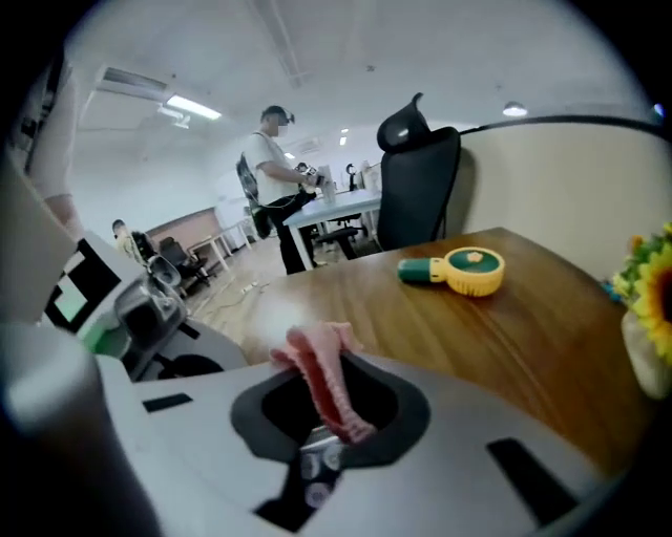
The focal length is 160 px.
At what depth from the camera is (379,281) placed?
0.26m

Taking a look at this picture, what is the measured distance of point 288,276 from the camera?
1.174ft

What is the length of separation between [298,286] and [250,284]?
225.9 centimetres

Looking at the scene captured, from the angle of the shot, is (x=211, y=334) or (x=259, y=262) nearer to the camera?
(x=211, y=334)

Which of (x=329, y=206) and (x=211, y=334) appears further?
(x=329, y=206)

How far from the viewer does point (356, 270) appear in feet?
1.01

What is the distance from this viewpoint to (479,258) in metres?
0.16

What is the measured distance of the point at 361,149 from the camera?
333.3cm

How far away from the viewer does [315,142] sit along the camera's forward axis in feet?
10.45

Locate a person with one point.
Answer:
[276,178]

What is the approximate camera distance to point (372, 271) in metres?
0.29

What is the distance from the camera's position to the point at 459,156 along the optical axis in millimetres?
302

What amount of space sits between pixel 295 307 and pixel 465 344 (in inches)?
9.32

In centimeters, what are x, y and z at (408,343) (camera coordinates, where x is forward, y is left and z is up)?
(15.2, -7.6, -7.7)

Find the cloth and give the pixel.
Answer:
[320, 383]

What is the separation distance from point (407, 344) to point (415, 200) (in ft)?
1.78

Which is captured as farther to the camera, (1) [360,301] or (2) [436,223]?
(2) [436,223]

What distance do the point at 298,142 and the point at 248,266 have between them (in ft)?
10.37

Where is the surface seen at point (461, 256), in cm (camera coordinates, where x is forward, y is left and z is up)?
(18.7, -17.2, 2.0)
